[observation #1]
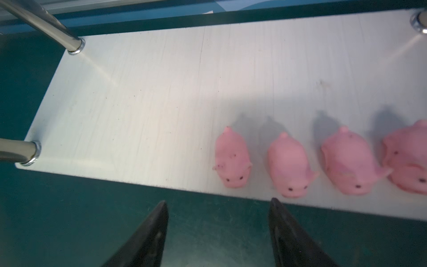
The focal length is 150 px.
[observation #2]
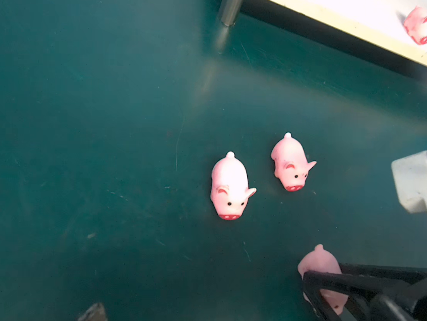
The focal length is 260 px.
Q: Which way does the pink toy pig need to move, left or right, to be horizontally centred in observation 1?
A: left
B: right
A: A: left
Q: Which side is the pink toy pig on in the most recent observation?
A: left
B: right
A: B: right
